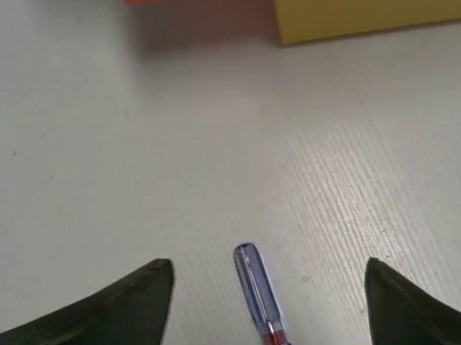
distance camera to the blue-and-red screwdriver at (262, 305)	31.7cm
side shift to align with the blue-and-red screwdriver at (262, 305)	1.2cm left
